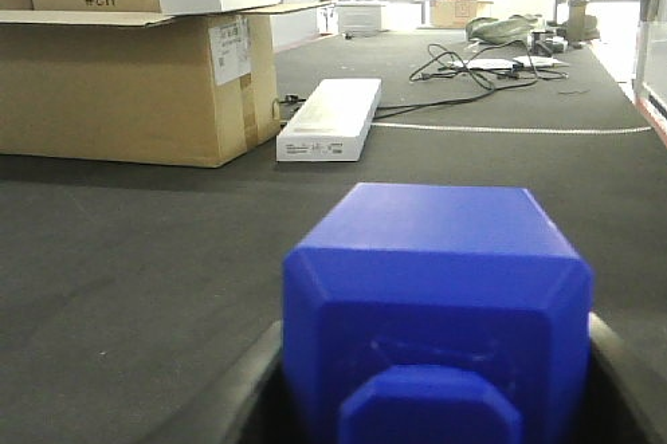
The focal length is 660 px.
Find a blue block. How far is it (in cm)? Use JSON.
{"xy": [436, 289], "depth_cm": 9.0}
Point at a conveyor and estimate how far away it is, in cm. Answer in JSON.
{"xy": [161, 248], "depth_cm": 79.2}
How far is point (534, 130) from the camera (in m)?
1.34
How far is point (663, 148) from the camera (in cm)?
119.0
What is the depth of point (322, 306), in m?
0.09
